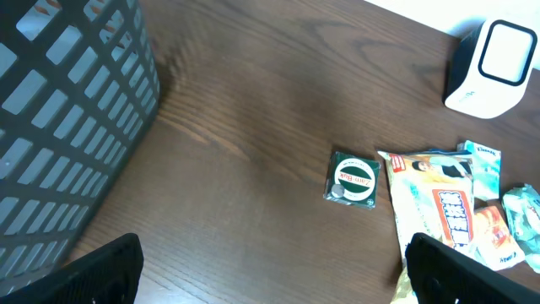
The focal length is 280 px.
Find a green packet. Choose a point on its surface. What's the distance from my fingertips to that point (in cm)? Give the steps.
Where the fingertips would meet: at (268, 249), depth ≈ 9.5 cm
Green packet: at (353, 171), depth ≈ 35.8 cm
Forward = object depth - fingertip depth = 35.8 - 9.5 = 26.3 cm
Right of the fingertips ≈ 10.7 cm
Down from the fingertips ≈ -0.8 cm
Distance = √(forward² + right² + down²) = √(26.3² + 10.7² + (-0.8)²) = 28.4 cm
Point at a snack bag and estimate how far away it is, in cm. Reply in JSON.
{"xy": [430, 177], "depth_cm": 33.8}
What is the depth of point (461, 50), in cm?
44.1
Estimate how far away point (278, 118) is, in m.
0.397
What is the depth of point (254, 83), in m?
0.409
